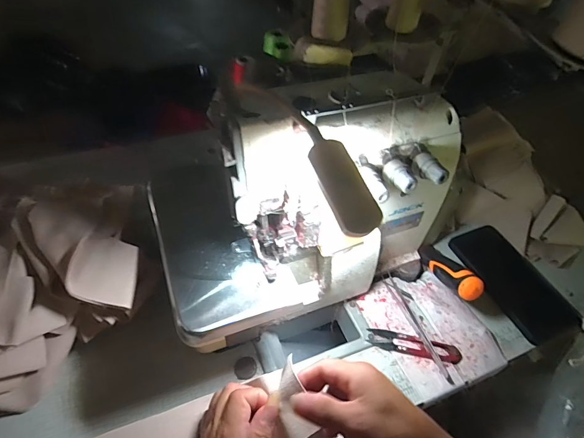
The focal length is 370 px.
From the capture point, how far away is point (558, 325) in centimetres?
49.1

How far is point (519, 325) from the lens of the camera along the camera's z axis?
1.500 ft

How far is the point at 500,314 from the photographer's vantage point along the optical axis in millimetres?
469

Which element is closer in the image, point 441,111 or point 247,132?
point 247,132

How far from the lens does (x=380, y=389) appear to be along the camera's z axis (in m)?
0.274

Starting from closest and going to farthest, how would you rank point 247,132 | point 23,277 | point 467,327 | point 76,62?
point 247,132 → point 23,277 → point 467,327 → point 76,62

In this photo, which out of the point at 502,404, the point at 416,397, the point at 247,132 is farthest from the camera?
the point at 502,404

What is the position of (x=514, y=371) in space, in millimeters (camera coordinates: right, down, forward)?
(316, 217, 525)

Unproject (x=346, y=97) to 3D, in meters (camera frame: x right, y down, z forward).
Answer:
(0.052, -0.115, 0.352)

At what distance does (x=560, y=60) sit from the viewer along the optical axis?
452 mm

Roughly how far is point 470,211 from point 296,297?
1.018 ft

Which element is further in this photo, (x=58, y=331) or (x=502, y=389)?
(x=502, y=389)

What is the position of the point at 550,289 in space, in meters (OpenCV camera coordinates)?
(0.348, 0.096, 0.501)

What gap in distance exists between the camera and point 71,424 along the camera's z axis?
35.5 centimetres

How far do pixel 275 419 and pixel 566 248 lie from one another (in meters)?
0.487

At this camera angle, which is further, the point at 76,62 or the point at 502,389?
the point at 76,62

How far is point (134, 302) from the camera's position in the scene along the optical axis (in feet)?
1.213

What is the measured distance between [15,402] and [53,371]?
3.9 centimetres

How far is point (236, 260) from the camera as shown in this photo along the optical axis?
36.3 centimetres

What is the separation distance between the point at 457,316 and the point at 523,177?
0.228 m

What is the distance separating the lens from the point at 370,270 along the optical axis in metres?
0.423

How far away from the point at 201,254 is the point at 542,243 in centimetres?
47.6

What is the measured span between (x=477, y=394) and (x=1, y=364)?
23.67 inches
